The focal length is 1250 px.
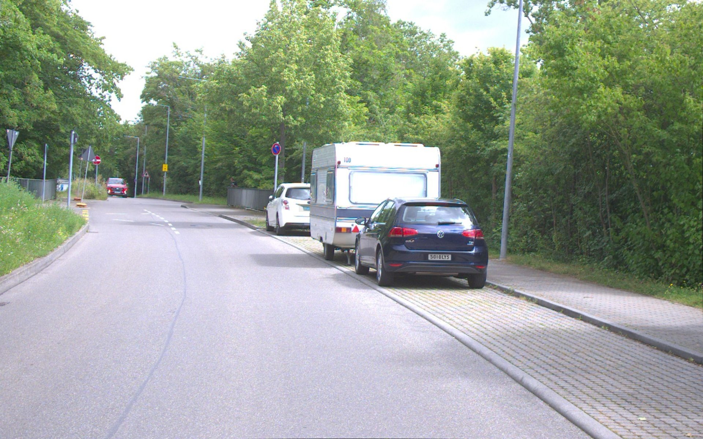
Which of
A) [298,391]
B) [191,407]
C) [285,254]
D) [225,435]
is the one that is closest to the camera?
[225,435]

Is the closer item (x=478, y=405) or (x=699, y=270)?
(x=478, y=405)

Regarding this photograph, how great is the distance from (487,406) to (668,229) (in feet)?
42.0

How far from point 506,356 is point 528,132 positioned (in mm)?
17754

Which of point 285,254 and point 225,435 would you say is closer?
point 225,435

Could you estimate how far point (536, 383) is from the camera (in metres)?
10.1

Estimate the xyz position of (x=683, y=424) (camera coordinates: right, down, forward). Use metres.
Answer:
(2.29, 1.42, 8.60)

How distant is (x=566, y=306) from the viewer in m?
17.0

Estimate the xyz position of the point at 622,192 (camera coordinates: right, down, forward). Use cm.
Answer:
(545, -45, 2498)

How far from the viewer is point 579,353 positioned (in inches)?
491

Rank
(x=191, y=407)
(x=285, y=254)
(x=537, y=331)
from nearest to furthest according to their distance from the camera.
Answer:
(x=191, y=407) → (x=537, y=331) → (x=285, y=254)

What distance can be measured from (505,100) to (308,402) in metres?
22.5

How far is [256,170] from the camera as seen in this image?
6963 cm

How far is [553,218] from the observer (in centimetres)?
2818

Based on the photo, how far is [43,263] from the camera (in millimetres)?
21777

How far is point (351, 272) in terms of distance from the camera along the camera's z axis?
2412cm

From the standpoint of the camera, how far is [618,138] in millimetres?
24499

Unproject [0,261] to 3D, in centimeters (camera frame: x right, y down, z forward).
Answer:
(-558, 74, 2008)

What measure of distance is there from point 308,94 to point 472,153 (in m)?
11.4

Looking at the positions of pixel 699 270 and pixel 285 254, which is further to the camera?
pixel 285 254

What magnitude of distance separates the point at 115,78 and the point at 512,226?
40.8 m

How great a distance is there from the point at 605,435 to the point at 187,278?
14.5 metres

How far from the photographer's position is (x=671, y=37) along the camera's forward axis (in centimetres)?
2072
